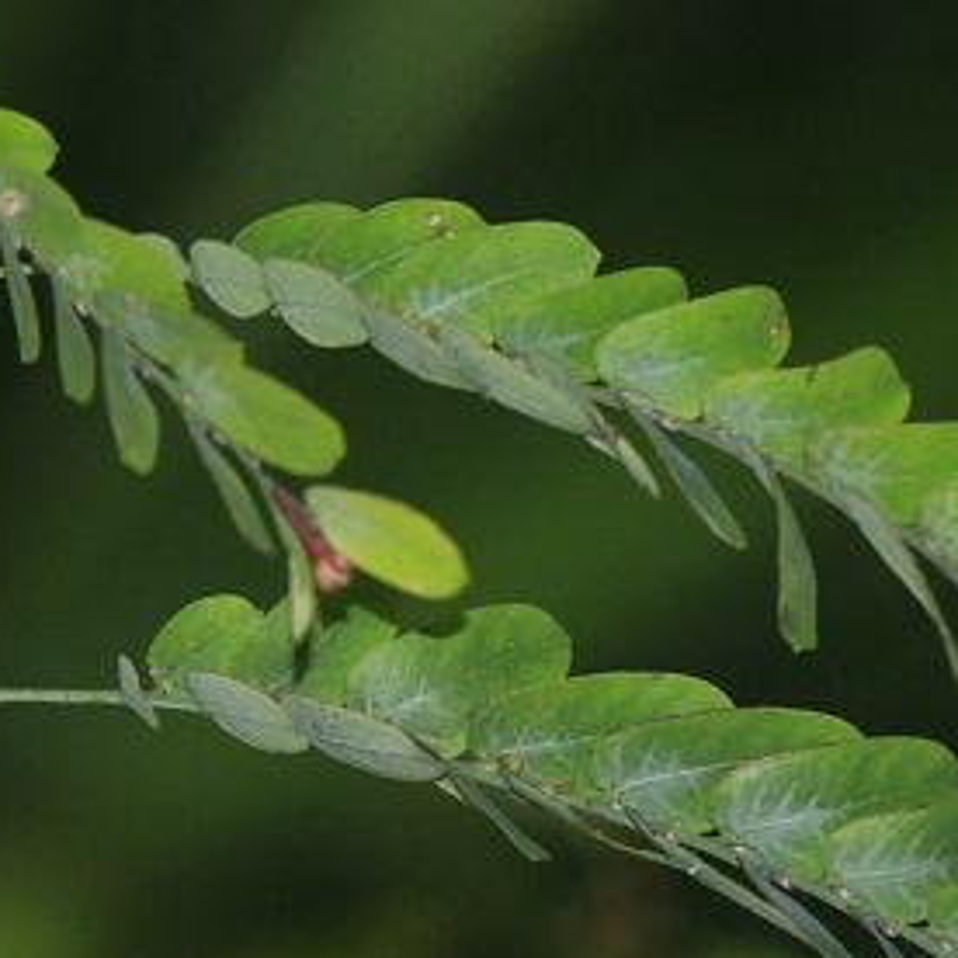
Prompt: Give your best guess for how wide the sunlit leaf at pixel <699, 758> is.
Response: 0.5 cm

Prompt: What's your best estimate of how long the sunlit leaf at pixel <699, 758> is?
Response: 1.3 cm

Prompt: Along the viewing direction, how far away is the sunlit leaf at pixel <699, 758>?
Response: 25.1 cm

